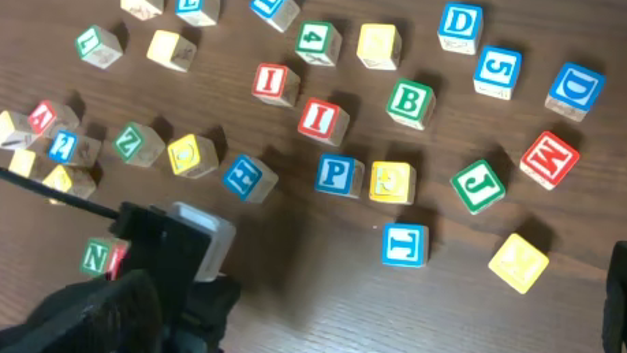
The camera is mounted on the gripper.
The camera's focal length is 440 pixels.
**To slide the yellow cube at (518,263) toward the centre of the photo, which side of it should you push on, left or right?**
Right.

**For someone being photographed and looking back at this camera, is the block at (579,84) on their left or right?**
Left.

